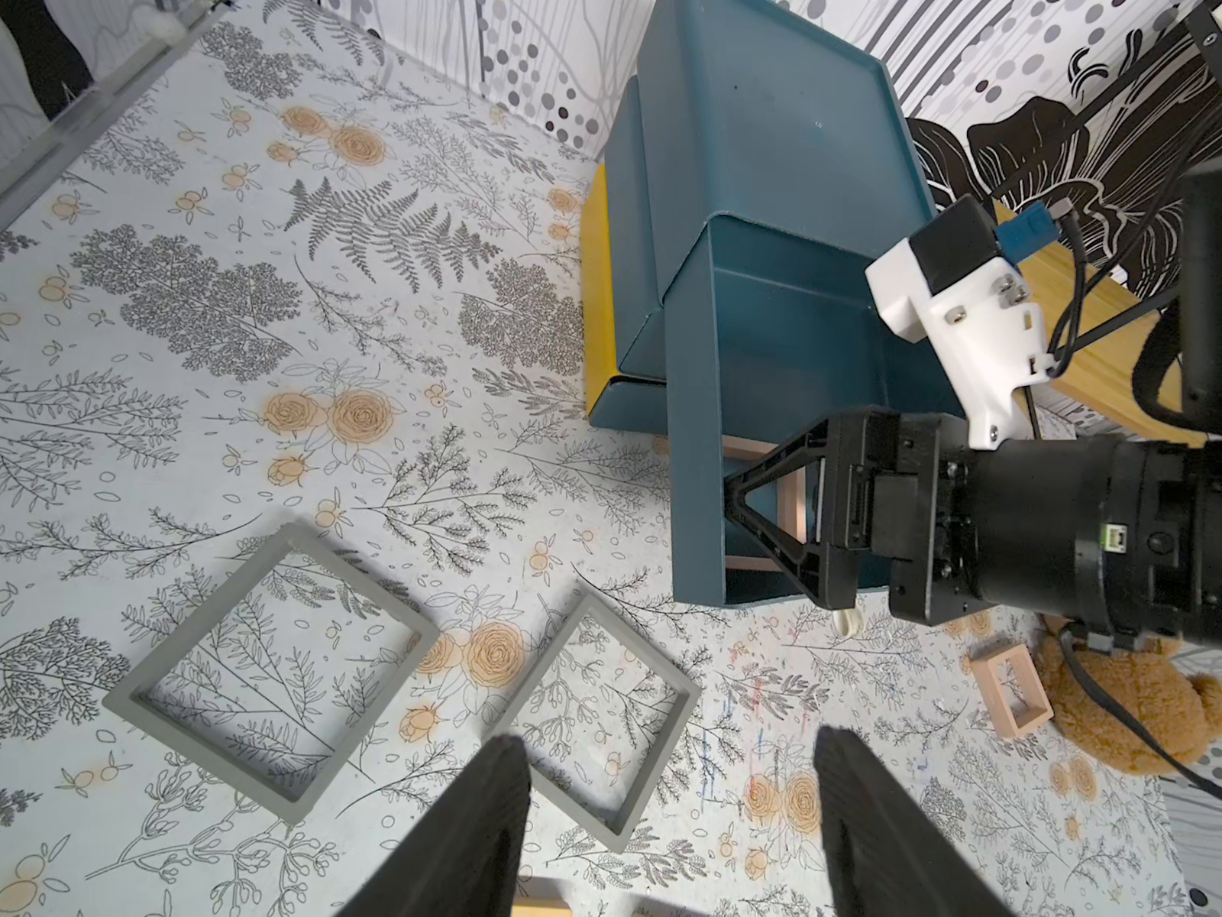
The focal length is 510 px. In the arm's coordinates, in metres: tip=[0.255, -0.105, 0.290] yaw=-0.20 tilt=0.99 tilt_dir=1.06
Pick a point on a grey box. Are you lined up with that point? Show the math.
Grey box: at (596, 716)
Going straight down, the gripper lands at: (475, 731)
Gap right in the image ≈ 0.081 m
Gap up in the image ≈ 0.008 m
Image right, in the arm's axes = (cos(yaw), sin(yaw)) = (cos(-0.20), sin(-0.20)) = (0.980, -0.199)
Image up, in the arm's axes = (-sin(yaw), cos(yaw)) = (0.199, 0.980)
Move = gap right × image right + gap up × image up = 0.081 × (0.980, -0.199) + 0.008 × (0.199, 0.980) = (0.081, -0.008) m
New position = tip + move = (0.255, -0.105) + (0.081, -0.008) = (0.336, -0.113) m
Length of the move = √(0.081² + (-0.008)²) = 0.081 m
Lined up (within 0.02 m)? 0.081 ≥ 0.02, so no
